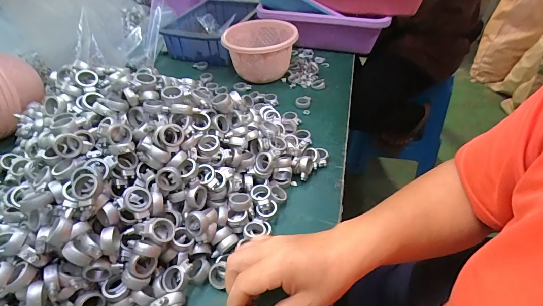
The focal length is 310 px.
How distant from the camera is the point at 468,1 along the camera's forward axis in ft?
2.618

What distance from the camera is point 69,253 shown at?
0.276m

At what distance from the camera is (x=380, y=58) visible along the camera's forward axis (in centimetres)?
90.6

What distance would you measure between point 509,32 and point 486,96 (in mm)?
293

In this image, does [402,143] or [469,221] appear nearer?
[469,221]

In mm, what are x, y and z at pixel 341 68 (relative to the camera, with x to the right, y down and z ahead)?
(147, -176, 649)

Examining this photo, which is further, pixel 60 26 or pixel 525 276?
pixel 60 26

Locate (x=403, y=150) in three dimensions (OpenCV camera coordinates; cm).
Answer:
(51.8, -0.9, 121.3)

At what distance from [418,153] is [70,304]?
4.020ft

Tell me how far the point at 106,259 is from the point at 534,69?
1.722 meters

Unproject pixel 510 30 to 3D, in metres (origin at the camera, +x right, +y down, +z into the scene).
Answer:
(1.082, -0.555, 1.403)

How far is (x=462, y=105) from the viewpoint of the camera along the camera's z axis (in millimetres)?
1515

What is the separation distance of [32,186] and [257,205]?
24.7 centimetres

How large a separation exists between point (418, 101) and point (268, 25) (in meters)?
0.637

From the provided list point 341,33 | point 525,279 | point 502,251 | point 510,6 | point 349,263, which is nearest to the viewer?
point 525,279

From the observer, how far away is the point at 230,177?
38.3 cm

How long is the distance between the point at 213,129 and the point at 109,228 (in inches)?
6.59

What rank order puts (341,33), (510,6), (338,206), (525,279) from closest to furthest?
(525,279) < (338,206) < (341,33) < (510,6)

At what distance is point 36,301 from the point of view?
273 millimetres

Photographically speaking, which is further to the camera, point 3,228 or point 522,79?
point 522,79

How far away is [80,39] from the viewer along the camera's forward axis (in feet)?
2.148

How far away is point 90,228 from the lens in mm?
296

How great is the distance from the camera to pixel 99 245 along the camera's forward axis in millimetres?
292
